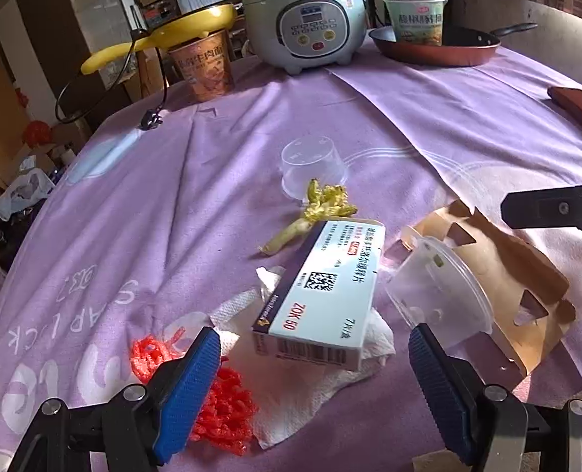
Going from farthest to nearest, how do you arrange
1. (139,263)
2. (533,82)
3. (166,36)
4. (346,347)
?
(166,36) > (533,82) > (139,263) > (346,347)

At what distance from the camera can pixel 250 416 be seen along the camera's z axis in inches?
5.00

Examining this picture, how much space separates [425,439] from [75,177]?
0.564 meters

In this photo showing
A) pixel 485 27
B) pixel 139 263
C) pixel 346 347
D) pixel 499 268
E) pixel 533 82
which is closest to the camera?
pixel 346 347

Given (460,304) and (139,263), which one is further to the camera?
(139,263)

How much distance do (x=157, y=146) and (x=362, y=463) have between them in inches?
17.47

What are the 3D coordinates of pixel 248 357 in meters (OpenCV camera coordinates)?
(-0.023, 0.064, 0.155)

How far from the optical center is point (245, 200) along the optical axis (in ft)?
0.856

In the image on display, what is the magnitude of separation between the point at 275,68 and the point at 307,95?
0.653 ft

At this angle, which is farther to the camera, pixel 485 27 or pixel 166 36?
pixel 485 27

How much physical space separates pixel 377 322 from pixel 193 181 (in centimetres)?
23.2

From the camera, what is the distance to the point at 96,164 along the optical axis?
1.432 feet

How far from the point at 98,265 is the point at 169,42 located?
0.379m

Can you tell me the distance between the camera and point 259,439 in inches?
4.89

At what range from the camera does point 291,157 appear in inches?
9.49

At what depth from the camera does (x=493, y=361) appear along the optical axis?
125 millimetres

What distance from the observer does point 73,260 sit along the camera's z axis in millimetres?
272

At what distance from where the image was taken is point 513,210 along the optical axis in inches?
4.98

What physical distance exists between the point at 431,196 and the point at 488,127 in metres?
0.143

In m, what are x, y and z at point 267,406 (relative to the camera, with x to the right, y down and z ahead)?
(-0.013, 0.081, 0.133)

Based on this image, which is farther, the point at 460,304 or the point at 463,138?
the point at 463,138

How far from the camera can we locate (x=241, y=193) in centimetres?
27.1

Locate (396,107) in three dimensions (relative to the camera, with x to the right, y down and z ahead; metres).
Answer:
(0.119, -0.149, 0.325)
